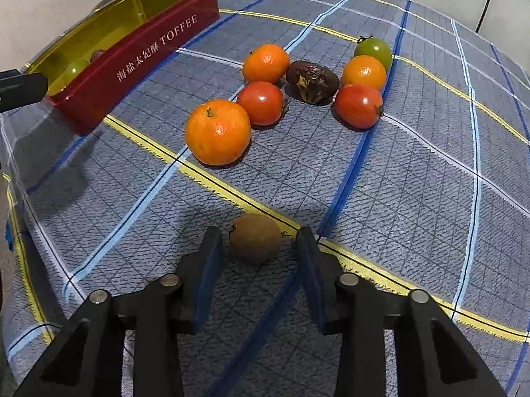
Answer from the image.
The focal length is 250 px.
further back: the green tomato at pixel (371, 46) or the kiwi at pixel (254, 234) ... The green tomato
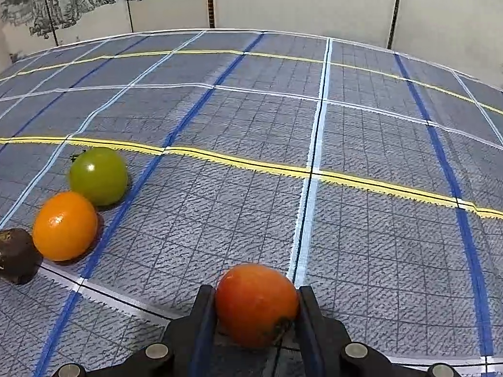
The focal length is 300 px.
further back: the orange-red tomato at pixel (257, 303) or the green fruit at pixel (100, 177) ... The green fruit
